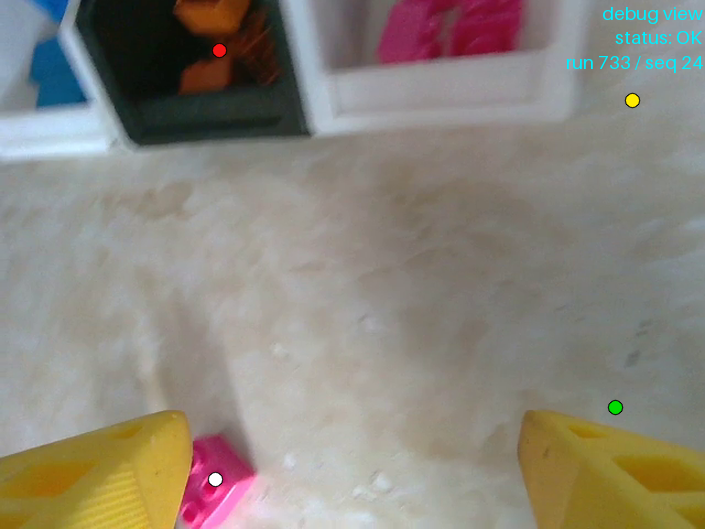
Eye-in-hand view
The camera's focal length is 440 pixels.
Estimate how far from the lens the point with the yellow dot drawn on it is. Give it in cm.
approximately 20.4 cm
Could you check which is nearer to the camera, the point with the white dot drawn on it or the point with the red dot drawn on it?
the point with the white dot drawn on it
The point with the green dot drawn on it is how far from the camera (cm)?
approximately 17.7 cm
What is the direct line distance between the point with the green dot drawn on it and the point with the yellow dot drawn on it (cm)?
approximately 14.2 cm
